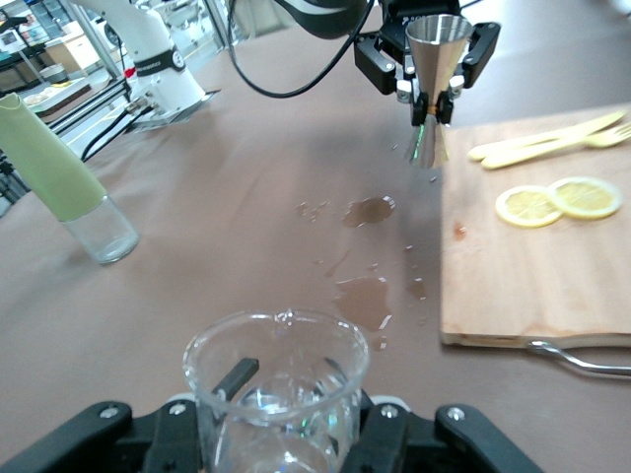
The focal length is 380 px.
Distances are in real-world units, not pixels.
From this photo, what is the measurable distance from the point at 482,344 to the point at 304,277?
0.191 metres

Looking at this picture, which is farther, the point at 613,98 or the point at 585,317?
the point at 613,98

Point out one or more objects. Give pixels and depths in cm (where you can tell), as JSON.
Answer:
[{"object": "glass", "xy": [277, 380]}, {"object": "jigger", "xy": [433, 59], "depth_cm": 29.1}]

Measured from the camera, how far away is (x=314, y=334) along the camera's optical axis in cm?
27.8

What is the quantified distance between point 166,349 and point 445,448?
355 millimetres

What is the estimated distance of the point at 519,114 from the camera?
1.757ft

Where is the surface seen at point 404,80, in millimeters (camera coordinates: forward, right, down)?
(349, 80, -146)

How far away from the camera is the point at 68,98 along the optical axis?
1691 mm

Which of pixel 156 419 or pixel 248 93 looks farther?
pixel 248 93

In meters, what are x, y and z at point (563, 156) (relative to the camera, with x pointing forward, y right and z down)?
(0.412, 0.268, -0.090)

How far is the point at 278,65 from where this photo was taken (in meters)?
1.115

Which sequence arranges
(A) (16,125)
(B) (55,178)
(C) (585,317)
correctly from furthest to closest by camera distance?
(B) (55,178) → (A) (16,125) → (C) (585,317)

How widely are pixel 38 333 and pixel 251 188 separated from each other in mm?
339

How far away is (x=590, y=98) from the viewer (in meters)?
0.516

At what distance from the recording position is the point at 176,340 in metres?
0.397

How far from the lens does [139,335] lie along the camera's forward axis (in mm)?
419

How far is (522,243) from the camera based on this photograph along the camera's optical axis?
1.112 ft

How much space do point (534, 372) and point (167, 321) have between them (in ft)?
1.172
